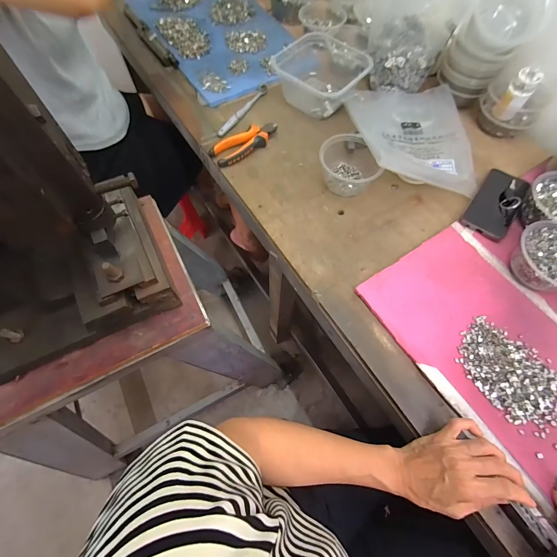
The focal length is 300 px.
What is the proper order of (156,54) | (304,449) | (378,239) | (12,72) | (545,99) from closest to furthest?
(12,72), (304,449), (378,239), (545,99), (156,54)

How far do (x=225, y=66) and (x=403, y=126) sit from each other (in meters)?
0.43

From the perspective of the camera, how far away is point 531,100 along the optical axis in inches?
23.78

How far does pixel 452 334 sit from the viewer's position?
1.465 feet

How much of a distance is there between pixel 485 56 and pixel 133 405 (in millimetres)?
1341

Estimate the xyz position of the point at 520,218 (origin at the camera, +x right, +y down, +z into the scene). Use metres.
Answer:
(0.425, -0.105, 0.524)

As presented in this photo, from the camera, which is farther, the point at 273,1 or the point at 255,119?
the point at 273,1

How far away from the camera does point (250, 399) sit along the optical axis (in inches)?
41.75

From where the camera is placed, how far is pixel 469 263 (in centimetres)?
49.4

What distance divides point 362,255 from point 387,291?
3.07 inches

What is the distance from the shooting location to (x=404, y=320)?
0.45m

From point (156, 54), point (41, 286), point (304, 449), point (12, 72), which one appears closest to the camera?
point (12, 72)

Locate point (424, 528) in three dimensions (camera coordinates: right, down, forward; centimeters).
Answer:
(22.3, 38.1, 45.4)

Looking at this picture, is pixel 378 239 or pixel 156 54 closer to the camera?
pixel 378 239

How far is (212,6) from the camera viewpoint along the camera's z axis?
79.8cm

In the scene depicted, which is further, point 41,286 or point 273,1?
point 273,1

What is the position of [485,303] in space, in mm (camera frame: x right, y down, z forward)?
(323, 39, 464)

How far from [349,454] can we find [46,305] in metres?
0.47

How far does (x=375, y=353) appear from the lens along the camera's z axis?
0.44 metres

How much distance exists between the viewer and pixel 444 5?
580 mm

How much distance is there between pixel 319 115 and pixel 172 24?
0.47 m

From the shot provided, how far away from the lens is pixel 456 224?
530 millimetres

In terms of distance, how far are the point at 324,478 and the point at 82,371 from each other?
1.250 feet
